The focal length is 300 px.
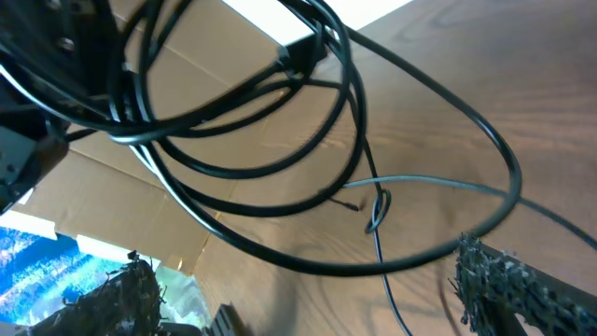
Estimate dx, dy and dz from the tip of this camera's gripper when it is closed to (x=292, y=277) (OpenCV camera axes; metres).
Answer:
(-0.005, 0.154, 0.419)

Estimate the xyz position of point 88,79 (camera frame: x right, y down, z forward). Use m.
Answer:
(-0.123, -0.051, 0.177)

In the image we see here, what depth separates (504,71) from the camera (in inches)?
14.00

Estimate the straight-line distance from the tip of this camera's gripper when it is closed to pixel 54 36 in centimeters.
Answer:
18.1

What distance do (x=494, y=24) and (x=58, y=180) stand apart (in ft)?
3.28

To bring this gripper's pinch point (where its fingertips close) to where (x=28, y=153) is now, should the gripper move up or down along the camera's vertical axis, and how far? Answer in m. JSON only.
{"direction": "up", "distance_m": 0.045}

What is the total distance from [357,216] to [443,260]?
0.503ft

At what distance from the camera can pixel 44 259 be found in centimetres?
79.7

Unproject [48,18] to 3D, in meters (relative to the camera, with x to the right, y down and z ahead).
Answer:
(-0.132, -0.079, 0.160)

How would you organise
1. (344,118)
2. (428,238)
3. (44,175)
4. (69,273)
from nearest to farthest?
1. (44,175)
2. (428,238)
3. (344,118)
4. (69,273)

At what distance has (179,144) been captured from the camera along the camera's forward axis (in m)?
0.92

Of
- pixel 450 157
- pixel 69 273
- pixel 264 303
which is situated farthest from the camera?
pixel 69 273

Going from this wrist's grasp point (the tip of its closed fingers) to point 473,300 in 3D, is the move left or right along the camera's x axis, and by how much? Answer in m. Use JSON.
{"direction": "right", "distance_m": 0.046}

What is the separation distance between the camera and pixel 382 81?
1.854 ft

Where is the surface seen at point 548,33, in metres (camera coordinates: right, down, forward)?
(0.280, -0.147, 0.331)

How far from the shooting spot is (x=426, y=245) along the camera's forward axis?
334mm

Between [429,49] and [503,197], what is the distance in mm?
302

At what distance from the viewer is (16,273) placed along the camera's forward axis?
2.543 ft

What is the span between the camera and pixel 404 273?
1.120ft

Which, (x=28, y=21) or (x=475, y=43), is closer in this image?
(x=28, y=21)

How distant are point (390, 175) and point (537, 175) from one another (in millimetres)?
179

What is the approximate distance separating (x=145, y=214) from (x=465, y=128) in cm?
85.5

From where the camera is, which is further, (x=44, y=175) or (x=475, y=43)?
(x=475, y=43)

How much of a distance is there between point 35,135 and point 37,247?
0.77 m

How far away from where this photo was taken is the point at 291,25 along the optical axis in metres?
0.92

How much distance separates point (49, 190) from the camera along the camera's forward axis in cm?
78.5

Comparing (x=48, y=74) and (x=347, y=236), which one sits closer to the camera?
(x=48, y=74)
